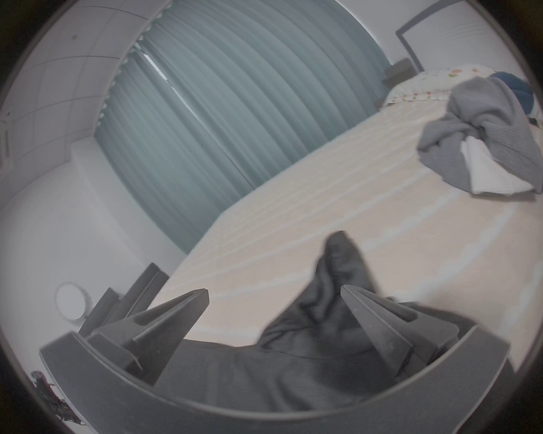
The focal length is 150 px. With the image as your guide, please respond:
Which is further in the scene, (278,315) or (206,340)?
(206,340)

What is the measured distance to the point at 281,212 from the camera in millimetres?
413

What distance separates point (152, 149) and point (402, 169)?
2.047m

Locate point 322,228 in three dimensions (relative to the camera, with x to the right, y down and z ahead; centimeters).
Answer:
(8.7, 1.9, 24.3)

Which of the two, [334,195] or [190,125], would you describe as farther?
[190,125]

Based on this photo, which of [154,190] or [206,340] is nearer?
[206,340]

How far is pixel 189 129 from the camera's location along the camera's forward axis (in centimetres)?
117.2

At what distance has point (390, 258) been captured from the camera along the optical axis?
125 millimetres

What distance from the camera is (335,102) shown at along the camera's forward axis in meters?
0.923

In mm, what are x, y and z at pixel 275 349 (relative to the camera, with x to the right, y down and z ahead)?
(4, 125, 109)

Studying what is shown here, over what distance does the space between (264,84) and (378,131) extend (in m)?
1.014

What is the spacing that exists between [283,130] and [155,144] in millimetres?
1403

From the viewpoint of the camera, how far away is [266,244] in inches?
12.74

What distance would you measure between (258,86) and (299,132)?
51.7 cm

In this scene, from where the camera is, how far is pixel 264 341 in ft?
0.407

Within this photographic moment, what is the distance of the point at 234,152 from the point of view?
1.247 m

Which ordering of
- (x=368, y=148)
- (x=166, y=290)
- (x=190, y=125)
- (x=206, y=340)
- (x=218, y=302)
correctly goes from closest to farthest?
(x=206, y=340), (x=218, y=302), (x=368, y=148), (x=166, y=290), (x=190, y=125)

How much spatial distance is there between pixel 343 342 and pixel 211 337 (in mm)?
204

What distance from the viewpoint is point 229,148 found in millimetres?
1237

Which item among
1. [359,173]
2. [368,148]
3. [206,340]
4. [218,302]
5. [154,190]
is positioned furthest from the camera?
[154,190]

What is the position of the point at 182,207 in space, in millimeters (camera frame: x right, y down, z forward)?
(-1104, -117, 1652)

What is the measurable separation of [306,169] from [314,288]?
591 millimetres

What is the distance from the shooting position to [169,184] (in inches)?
59.22
